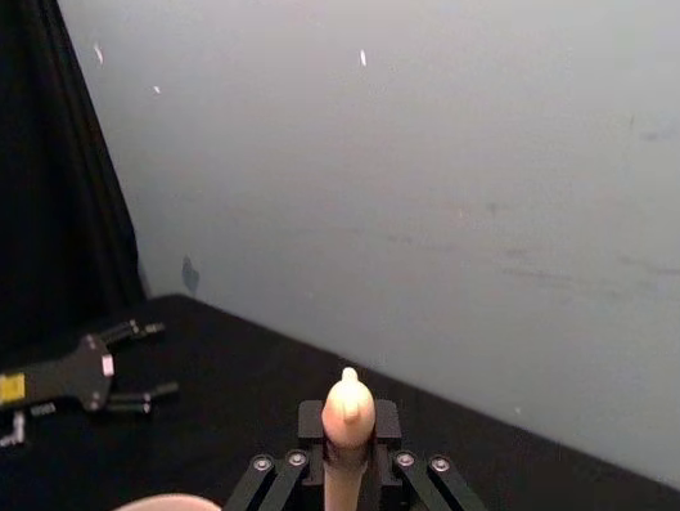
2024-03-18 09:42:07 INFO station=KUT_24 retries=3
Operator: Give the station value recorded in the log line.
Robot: The station value is KUT_24.
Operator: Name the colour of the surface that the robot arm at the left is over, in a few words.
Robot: A black surface
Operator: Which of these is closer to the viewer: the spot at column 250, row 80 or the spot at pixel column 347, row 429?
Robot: the spot at pixel column 347, row 429
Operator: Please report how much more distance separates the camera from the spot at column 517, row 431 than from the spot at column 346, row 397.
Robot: about 13.2 in
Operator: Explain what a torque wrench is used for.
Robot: A torque wrench is used to tighten a nut or bolt to a specific torque.
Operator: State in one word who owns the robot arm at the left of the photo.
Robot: Unknown
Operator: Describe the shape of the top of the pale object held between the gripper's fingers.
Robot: Rounded, with a small knob
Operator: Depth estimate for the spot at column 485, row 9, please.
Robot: about 15.5 in
